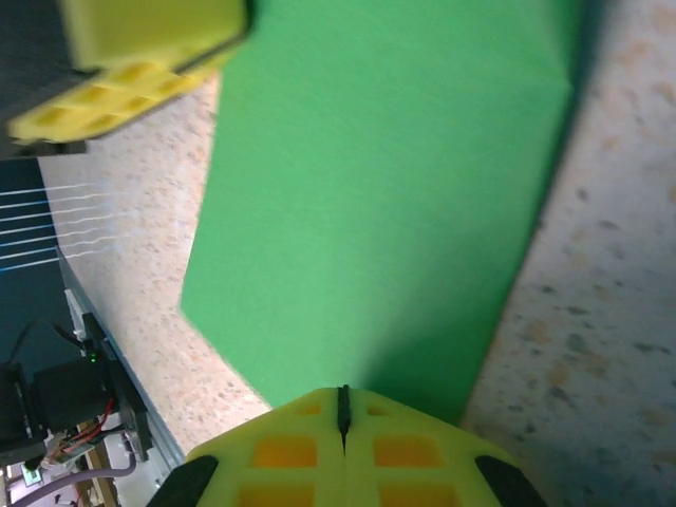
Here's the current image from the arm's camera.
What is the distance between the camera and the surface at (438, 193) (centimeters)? 7.2 cm.
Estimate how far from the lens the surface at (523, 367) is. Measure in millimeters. 67 mm.
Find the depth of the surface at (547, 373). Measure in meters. 0.064 m.
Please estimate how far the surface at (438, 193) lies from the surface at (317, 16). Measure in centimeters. 4.6 cm.
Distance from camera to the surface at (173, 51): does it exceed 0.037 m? Yes.
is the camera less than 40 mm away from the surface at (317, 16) No.
